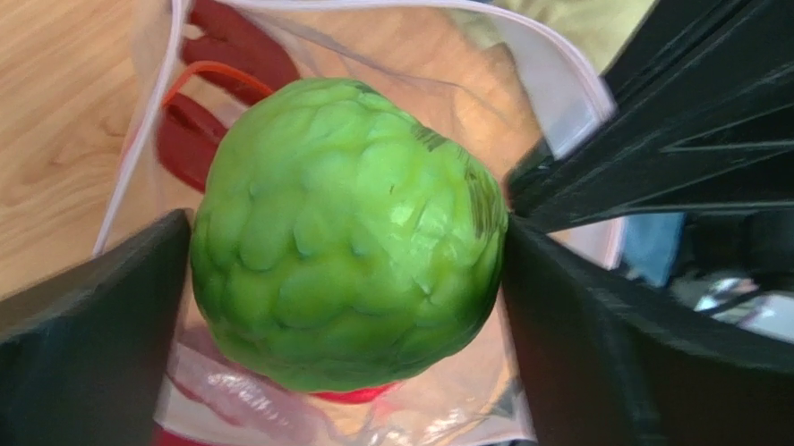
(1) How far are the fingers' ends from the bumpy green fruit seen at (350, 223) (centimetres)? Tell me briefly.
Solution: Approximately 3.8 cm.
